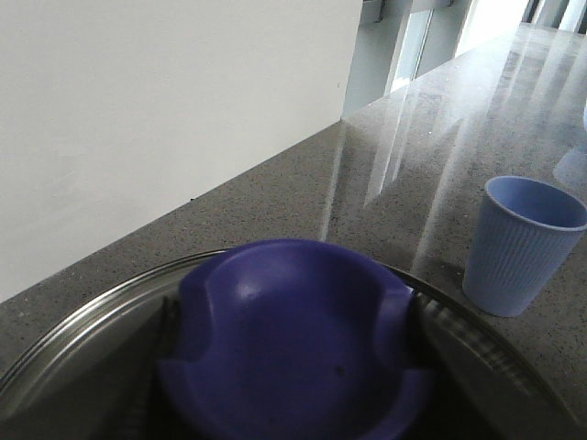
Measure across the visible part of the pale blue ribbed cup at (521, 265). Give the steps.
Real size ≈ 11.7 cm
Edges: (510, 316), (541, 182)
Size in pixels = √((541 − 510)² + (316 − 182)²) = 138 px
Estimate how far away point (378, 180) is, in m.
0.579
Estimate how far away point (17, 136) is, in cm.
30.1
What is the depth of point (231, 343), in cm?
11.1
